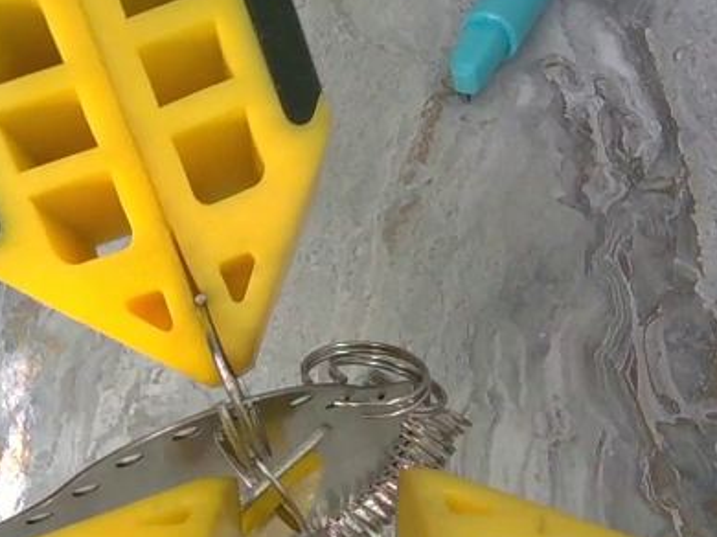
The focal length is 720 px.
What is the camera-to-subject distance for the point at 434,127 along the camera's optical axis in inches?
14.23

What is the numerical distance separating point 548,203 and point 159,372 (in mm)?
195

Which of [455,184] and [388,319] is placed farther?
[455,184]

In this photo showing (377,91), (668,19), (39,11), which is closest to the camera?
(39,11)

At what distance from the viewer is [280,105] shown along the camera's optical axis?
9.4 centimetres

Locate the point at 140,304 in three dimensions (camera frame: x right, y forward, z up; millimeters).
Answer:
(-29, 95, -5)

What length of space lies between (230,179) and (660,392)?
255mm

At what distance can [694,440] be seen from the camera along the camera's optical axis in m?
0.296

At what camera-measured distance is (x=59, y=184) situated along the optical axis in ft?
0.287

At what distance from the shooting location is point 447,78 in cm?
38.0

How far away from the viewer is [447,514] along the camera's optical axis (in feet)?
0.261

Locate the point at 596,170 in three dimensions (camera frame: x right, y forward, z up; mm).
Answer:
(117, 360, 49)

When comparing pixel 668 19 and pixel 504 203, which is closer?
pixel 504 203

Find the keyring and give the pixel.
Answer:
[357, 374]

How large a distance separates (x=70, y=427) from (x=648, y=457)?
22.3 cm

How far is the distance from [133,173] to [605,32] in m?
0.384

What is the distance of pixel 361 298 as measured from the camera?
309mm

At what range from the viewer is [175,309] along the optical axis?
95 mm
